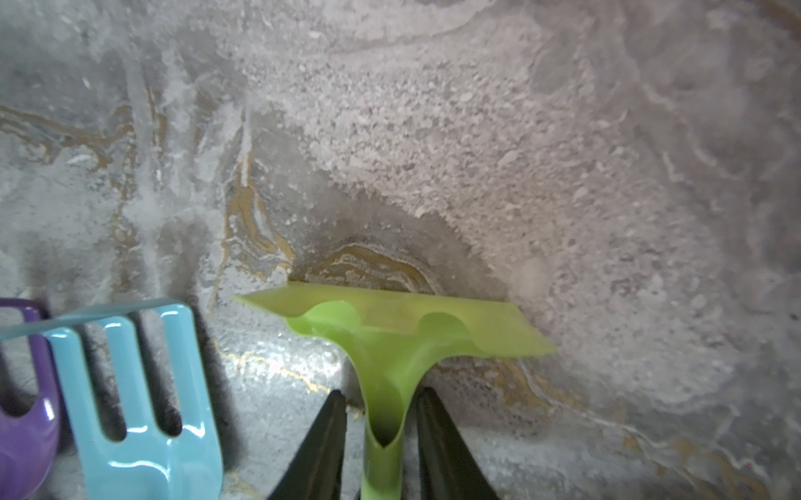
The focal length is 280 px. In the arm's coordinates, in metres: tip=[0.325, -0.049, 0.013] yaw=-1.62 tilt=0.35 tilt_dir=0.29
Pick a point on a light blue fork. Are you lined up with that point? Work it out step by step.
Light blue fork: pixel (154, 466)
Where the gripper would land: (386, 405)
Offset right in the image ≈ -0.097 m
Offset up in the image ≈ -0.038 m
Image right, in the arm's axes = (cos(yaw), sin(yaw)) = (cos(-1.62), sin(-1.62)) = (-0.049, -0.999)
Image up, in the arm's axes = (-sin(yaw), cos(yaw)) = (0.999, -0.049)
Move = offset right × image right + offset up × image up = -0.097 × (-0.049, -0.999) + (-0.038) × (0.999, -0.049) = (-0.033, 0.099) m
Target = tip + move = (0.325, -0.049) + (-0.033, 0.099) = (0.292, 0.050) m
Distance to move = √((-0.033)² + 0.099²) = 0.104 m
Lined up (within 0.02 m)? 0.104 ≥ 0.02, so no
